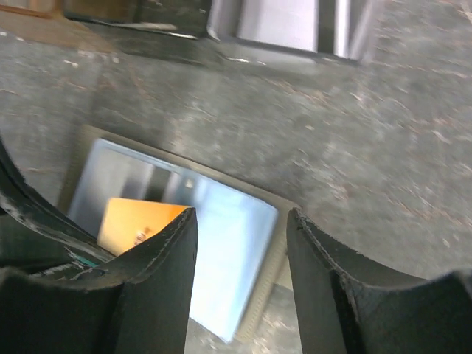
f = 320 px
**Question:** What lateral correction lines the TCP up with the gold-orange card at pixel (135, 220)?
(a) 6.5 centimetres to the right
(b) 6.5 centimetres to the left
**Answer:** b

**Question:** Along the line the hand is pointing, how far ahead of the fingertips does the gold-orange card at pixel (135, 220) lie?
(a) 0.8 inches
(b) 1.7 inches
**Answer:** a

